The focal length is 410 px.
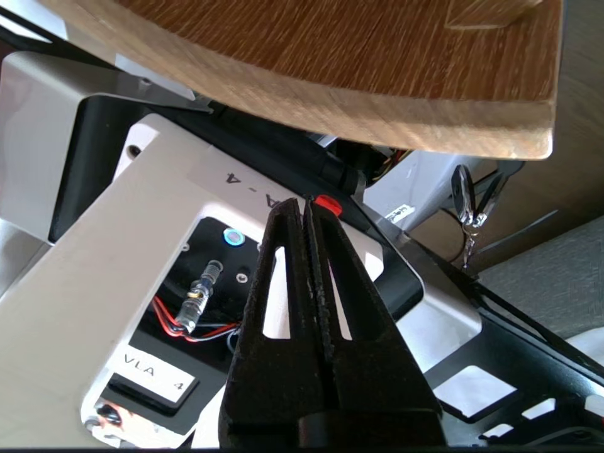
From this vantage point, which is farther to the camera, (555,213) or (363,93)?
(555,213)

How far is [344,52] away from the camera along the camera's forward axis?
138mm

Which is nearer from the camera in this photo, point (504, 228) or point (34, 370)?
point (34, 370)

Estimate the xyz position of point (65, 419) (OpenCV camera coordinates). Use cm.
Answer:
(-7.5, 6.1, 12.1)

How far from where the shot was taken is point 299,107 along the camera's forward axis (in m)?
0.133

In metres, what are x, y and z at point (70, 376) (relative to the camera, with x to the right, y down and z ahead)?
(-0.079, 0.051, 0.130)

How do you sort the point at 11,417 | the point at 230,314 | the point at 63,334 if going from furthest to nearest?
the point at 230,314 > the point at 63,334 > the point at 11,417

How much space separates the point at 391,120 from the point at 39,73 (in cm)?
23.1

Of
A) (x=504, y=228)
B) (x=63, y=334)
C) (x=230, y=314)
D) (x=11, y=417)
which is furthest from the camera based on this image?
(x=504, y=228)

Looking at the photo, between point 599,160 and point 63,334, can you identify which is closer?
point 63,334

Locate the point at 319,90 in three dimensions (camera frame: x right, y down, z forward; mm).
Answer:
(5, -43, 130)

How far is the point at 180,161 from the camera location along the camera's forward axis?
0.806ft

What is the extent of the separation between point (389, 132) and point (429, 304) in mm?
204

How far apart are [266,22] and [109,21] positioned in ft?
0.178

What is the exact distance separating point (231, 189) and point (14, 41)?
164 mm

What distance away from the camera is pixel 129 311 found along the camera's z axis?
158 millimetres

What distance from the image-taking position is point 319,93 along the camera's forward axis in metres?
0.130

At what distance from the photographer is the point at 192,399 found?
37.0 cm

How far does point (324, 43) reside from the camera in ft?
0.463

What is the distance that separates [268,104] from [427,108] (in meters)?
0.050

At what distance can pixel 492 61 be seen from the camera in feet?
0.414

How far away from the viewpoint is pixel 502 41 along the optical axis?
131 millimetres
